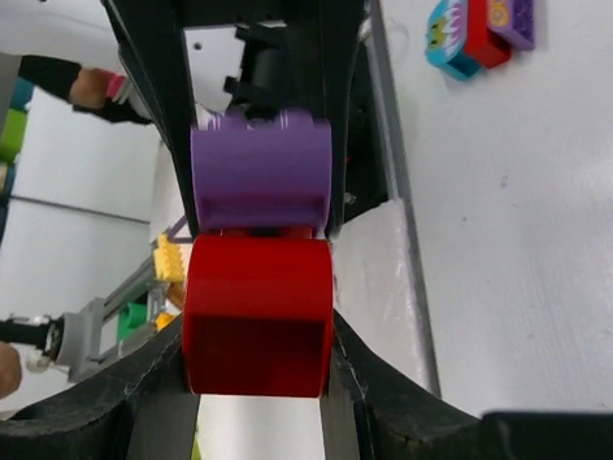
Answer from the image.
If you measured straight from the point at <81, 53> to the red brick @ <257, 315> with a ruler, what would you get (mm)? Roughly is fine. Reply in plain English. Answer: Close to 389 mm.
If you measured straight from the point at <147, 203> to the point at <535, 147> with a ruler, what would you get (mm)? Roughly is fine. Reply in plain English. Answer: Close to 2365 mm.
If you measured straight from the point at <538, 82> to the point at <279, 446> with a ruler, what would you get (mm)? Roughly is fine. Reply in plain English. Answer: Close to 415 mm.
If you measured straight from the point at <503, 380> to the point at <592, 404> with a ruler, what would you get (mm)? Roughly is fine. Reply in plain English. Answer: Close to 57 mm.
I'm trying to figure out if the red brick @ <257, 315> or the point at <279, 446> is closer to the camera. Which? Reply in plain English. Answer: The red brick @ <257, 315>, I think.
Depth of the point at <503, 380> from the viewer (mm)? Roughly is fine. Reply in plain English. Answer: I'd estimate 343 mm.
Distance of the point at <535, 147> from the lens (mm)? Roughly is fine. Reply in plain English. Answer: About 369 mm from the camera.
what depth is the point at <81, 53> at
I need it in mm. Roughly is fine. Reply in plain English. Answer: Depth: 413 mm.
